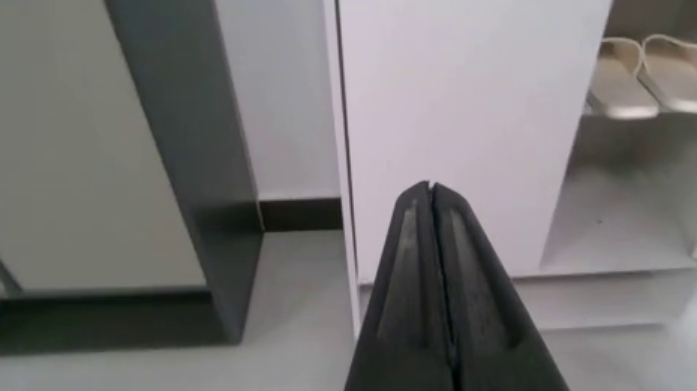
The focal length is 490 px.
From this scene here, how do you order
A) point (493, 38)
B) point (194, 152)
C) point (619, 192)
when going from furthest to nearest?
point (619, 192) → point (194, 152) → point (493, 38)

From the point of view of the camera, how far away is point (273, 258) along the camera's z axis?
0.822 m

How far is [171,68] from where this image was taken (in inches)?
20.03

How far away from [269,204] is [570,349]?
522 millimetres

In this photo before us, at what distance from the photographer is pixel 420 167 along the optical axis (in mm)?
501

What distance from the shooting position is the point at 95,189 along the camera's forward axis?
20.43 inches

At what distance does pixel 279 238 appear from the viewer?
85.9cm

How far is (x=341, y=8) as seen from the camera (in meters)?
0.401

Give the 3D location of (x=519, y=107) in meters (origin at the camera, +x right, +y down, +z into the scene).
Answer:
(0.160, -0.083, 0.461)

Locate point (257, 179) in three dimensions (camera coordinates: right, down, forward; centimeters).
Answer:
(-14.9, -2.5, 83.5)

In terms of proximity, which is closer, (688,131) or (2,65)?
(2,65)

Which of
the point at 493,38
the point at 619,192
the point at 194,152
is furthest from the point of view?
the point at 619,192

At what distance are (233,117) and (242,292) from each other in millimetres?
248

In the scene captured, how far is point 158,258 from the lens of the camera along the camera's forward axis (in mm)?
581

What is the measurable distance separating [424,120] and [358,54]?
0.295ft

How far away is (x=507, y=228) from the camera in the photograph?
1.833 feet

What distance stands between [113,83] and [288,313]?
1.374 feet

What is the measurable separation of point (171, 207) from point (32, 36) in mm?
188

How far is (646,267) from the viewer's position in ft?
1.973

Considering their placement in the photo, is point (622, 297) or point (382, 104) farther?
point (622, 297)

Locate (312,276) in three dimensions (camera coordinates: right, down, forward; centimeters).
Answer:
(-5.7, 13.0, 79.5)

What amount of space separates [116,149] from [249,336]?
0.347m
